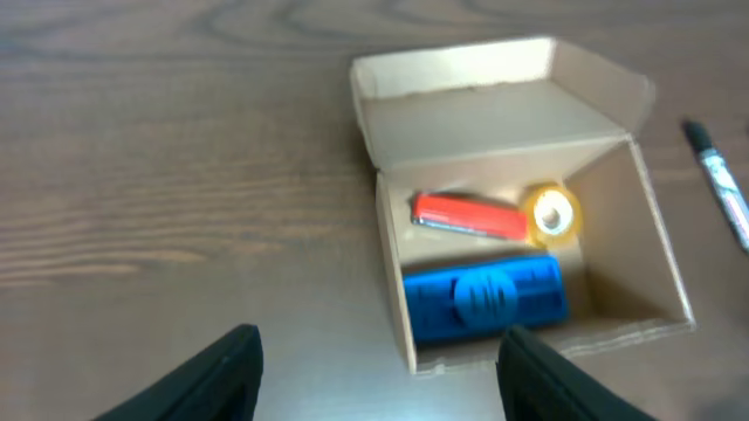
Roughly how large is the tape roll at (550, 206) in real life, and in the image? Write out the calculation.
Real span ≈ 5.4 cm
Opposite edges: (546, 186), (559, 244)
Span in pixels = √((559 - 546)² + (244 - 186)²) = 59 px
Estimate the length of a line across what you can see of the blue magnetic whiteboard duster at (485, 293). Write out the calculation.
Real span ≈ 5.7 cm
Opposite edges: (481, 263), (491, 332)
Span in pixels = √((491 - 481)² + (332 - 263)²) = 70 px
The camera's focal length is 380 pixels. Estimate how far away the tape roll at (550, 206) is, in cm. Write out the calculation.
Distance = focal length × real span / span in pixels = 380 × 5.4 / 59 = 34.8 cm
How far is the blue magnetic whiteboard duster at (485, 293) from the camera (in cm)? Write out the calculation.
Distance = focal length × real span / span in pixels = 380 × 5.7 / 70 = 30.9 cm
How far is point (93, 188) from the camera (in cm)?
35.7
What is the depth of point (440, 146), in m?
0.277
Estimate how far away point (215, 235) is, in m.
0.350
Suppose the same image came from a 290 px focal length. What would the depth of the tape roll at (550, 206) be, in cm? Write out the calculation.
Distance = focal length × real span / span in pixels = 290 × 5.4 / 59 = 26.5 cm
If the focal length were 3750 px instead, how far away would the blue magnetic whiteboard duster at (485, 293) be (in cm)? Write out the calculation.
Distance = focal length × real span / span in pixels = 3750 × 5.7 / 70 = 305.4 cm
